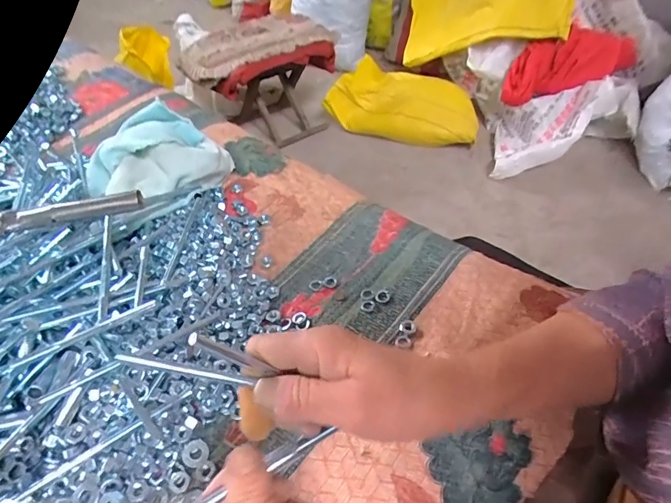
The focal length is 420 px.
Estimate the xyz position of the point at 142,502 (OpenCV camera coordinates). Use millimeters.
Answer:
(-133, 173, 291)

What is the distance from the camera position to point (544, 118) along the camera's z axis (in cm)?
153.3

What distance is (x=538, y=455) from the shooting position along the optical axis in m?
0.33

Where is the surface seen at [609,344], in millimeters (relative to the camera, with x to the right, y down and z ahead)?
(175, 60, 271)

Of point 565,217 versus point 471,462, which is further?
point 565,217

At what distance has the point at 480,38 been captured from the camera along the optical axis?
1.56 m

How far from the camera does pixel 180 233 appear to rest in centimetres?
44.6

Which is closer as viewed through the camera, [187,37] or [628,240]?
[628,240]

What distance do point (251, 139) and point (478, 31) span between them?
4.188 ft

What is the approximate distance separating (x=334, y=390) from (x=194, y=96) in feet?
4.84

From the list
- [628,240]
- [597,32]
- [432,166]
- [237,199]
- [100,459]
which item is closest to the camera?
[100,459]

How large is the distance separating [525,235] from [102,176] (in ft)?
3.65

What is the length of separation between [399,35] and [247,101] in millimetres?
600

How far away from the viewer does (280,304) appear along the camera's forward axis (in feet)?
1.32

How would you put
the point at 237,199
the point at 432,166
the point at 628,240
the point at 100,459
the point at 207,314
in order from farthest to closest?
the point at 432,166 → the point at 628,240 → the point at 237,199 → the point at 207,314 → the point at 100,459

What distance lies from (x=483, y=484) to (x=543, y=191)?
1.22 metres

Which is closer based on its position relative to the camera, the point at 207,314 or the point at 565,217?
the point at 207,314

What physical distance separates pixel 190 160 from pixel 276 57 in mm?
877

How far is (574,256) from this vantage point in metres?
1.17

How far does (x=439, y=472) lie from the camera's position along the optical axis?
0.966ft

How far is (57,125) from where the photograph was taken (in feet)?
2.08

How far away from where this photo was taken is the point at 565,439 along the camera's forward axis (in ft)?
1.13

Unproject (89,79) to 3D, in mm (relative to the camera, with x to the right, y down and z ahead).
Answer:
(-426, -298, 733)
